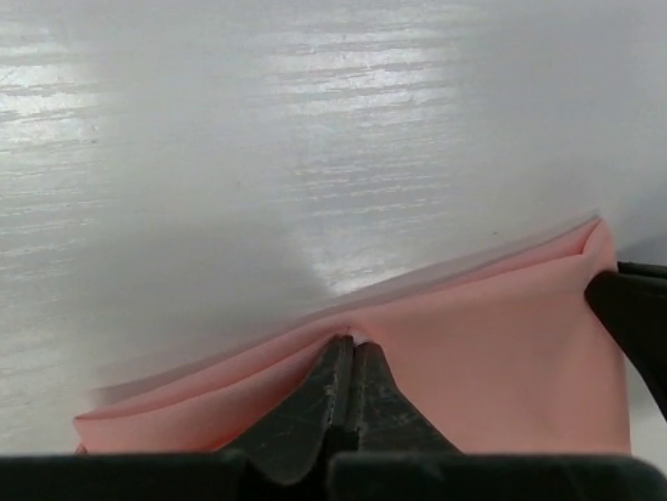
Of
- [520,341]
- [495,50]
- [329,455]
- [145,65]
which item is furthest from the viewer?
[520,341]

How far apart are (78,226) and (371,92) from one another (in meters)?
0.073

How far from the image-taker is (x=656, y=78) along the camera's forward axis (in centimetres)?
15.8

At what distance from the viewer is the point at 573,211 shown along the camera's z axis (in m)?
0.162

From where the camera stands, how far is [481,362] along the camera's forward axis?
167 millimetres

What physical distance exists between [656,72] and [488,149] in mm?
57

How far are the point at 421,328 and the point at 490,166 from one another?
0.049 metres

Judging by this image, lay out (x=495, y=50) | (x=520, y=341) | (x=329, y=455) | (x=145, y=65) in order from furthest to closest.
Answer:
(x=520, y=341), (x=495, y=50), (x=145, y=65), (x=329, y=455)

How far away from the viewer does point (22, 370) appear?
0.132 meters

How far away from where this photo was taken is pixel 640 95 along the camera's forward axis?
0.518 ft

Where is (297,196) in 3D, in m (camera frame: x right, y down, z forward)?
(-0.009, -0.013, 0.139)

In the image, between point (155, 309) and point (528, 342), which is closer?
point (155, 309)

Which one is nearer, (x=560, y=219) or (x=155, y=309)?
(x=155, y=309)

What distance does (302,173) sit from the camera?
0.451 feet

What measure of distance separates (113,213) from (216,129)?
0.029 meters

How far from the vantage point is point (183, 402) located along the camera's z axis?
0.141 metres

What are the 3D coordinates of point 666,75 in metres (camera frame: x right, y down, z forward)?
(0.097, -0.051, 0.158)

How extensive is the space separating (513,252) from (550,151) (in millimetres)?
30

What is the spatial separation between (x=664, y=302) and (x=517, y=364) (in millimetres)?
47

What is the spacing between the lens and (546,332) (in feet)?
0.557

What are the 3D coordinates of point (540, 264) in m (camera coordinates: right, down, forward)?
(0.061, 0.004, 0.161)

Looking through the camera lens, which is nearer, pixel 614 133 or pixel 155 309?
pixel 155 309

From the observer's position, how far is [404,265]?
0.498ft
